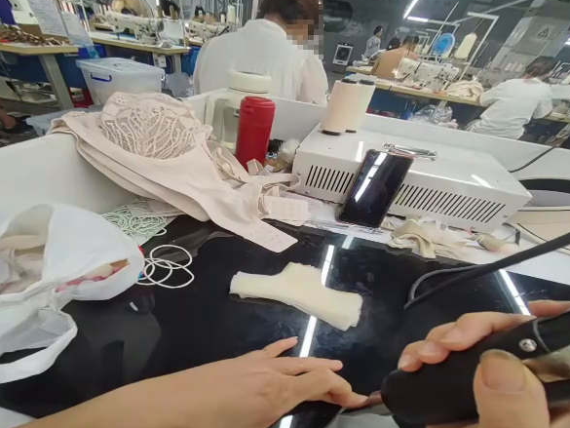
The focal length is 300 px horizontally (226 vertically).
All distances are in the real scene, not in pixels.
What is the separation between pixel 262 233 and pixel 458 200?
0.346m

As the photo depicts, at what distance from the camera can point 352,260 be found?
16.83 inches

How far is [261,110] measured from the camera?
0.608 m

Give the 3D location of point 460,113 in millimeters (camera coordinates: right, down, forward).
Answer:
(1636, -1191, 3301)

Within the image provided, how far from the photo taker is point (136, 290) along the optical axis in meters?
0.332

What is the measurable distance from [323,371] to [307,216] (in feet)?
1.138

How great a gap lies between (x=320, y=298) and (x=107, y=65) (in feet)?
8.651

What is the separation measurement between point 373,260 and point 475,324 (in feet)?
0.980

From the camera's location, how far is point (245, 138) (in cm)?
63.8

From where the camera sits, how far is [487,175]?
1.972 ft

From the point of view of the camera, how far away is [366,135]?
0.703 meters

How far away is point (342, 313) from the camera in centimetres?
31.1

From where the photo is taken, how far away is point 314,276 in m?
0.357

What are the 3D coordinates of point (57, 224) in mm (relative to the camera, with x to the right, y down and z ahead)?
(-159, 9, 205)

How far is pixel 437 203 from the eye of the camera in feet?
1.841

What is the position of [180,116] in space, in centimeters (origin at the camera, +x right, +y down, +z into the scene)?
(-13.2, -15.6, 41.9)
